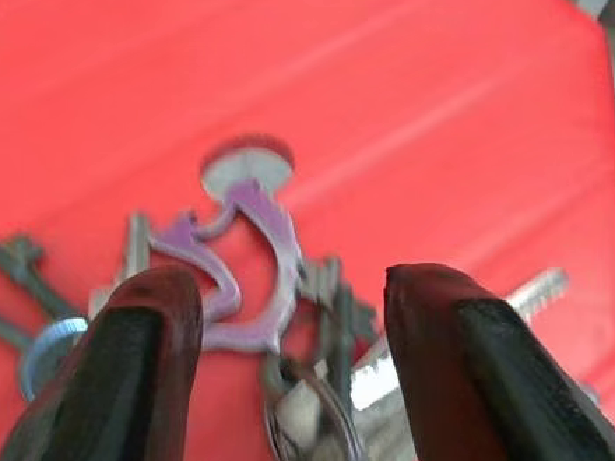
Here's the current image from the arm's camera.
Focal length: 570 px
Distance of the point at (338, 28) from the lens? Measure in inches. ~8.5 in
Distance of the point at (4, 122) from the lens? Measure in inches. ~7.4 in
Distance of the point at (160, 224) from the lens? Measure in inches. ~6.7 in
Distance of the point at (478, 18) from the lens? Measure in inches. ~8.7 in
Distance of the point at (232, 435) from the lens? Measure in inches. ~5.3 in
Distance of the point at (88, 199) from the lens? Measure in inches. ~6.8 in
